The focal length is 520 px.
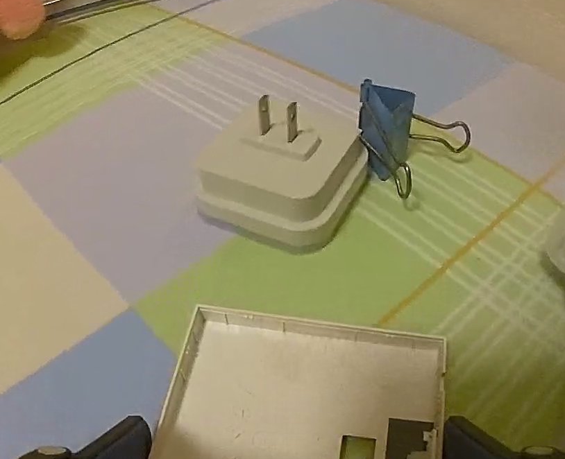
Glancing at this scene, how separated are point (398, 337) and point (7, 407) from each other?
14.3 cm

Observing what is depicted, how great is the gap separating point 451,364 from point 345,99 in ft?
0.530

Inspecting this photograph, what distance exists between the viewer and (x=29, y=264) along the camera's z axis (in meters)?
0.210

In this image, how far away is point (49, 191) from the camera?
0.791 feet

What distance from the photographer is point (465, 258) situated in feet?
0.652

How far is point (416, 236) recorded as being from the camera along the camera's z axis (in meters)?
0.208

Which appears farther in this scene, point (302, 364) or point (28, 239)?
point (28, 239)

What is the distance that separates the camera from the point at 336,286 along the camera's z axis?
0.193m

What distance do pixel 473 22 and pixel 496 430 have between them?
0.283 meters

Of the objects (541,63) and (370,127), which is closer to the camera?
(370,127)

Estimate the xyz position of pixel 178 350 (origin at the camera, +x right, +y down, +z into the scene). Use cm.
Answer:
(-3.7, 4.2, 17.7)

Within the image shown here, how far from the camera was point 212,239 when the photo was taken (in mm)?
212

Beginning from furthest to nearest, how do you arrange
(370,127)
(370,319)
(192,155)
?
(192,155), (370,127), (370,319)

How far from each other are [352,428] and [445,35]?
0.938 ft

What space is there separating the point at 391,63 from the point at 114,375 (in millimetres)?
237

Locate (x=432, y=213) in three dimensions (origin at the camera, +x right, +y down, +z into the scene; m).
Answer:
(0.064, -0.008, 0.216)

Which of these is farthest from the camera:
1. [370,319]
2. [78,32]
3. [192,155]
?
[78,32]

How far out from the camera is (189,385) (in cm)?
15.8

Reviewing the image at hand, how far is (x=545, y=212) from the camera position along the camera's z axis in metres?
0.215

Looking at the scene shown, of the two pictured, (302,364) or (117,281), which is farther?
(117,281)

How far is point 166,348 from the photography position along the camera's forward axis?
178 millimetres

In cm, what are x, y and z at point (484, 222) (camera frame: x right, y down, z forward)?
(8.6, -0.4, 21.1)

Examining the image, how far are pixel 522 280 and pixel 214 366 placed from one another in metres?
0.123
